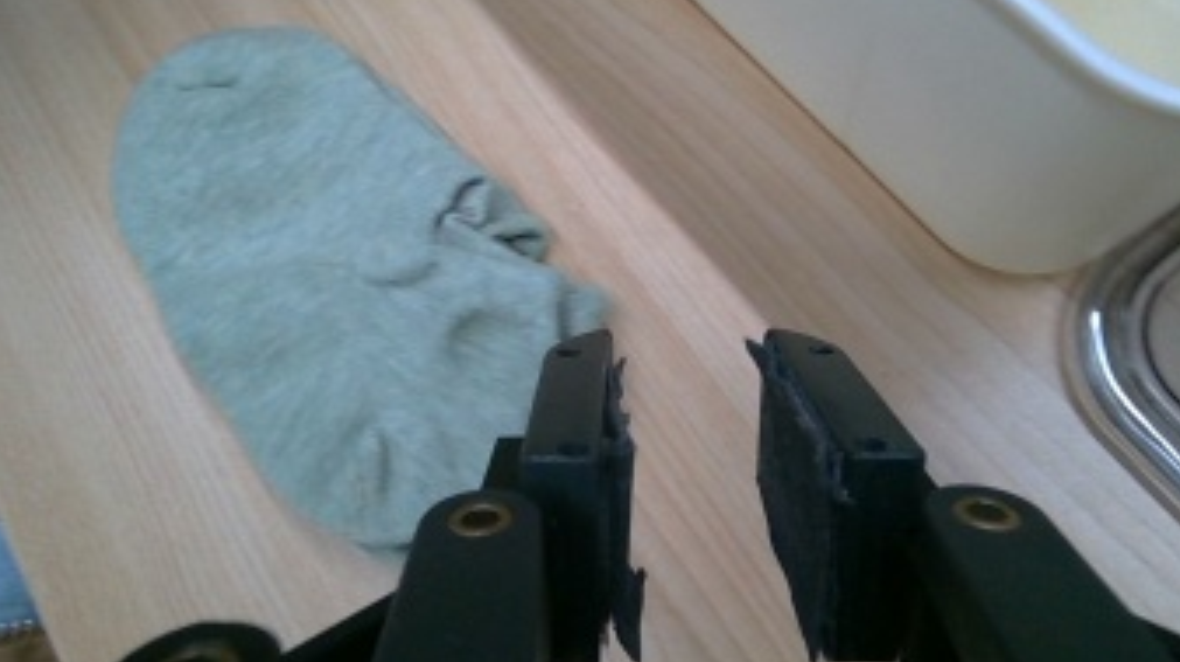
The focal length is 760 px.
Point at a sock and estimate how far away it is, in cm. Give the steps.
Position in the image: (320, 271)
Opposite edges: (209, 394), (443, 133)
Apparent span = sqrt((443 - 209)**2 + (394 - 133)**2) = 351 px
Actual span ~ 8.8 cm
Depth = focal length * actual span / apparent span = 760 * 8.8 / 351 = 19.1 cm
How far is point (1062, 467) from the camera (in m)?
0.160
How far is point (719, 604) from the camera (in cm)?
16.1
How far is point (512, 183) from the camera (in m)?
0.194
